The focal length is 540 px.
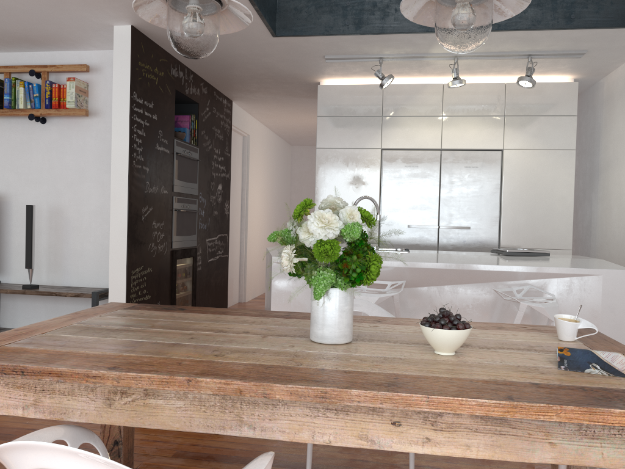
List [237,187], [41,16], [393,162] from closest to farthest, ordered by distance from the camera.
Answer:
[41,16], [393,162], [237,187]

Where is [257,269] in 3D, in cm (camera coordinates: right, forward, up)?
(-80, 782, -50)

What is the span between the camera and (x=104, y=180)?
4.61 m

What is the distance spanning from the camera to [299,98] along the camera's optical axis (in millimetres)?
6182

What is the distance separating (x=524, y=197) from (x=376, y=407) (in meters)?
4.32

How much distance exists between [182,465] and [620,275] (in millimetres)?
2575

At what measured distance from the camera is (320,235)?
5.06 ft

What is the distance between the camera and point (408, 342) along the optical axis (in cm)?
166

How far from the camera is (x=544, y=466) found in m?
2.50

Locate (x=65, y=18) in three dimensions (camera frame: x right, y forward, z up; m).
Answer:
(-1.77, 3.88, 1.55)

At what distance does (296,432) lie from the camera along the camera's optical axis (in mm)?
1244

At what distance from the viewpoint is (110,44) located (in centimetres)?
444

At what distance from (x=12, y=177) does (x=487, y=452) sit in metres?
4.76

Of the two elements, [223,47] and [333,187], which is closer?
[223,47]

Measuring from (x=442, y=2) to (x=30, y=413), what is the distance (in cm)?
156

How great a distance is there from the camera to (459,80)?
172 inches

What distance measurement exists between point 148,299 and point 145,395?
127 inches

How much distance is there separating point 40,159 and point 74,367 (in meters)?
3.98

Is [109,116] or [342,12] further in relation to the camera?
[109,116]

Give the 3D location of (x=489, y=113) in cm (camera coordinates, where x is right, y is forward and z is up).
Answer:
(165, 505, 113)

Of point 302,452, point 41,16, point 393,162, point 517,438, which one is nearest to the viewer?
point 517,438

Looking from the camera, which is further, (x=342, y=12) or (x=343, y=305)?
(x=342, y=12)

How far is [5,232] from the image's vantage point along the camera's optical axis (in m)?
4.76
